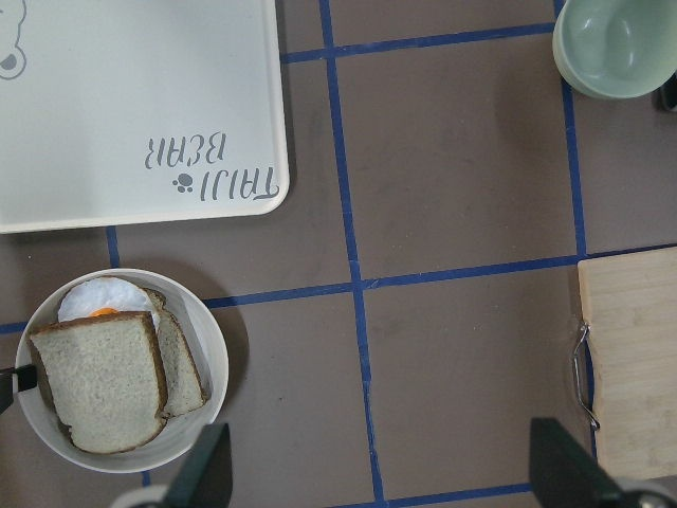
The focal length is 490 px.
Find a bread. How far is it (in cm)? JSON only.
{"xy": [102, 362], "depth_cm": 46.9}
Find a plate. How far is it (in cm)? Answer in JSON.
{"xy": [203, 333], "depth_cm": 52.0}
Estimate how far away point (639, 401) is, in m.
0.52
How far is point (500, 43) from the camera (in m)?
0.50
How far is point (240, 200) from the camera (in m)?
0.51
